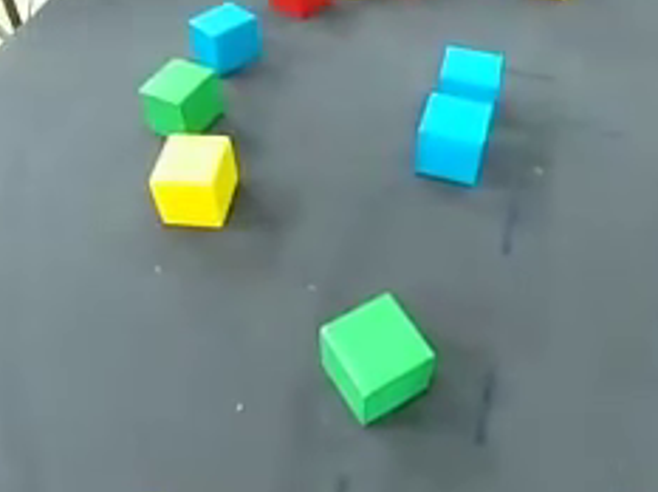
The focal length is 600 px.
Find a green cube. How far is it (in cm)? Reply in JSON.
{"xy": [377, 352], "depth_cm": 20.5}
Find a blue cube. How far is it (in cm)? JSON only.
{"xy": [458, 123], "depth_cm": 26.8}
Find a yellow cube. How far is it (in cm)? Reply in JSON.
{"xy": [196, 179], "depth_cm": 23.9}
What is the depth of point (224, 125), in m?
0.299
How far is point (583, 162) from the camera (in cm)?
30.3
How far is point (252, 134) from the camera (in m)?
0.297
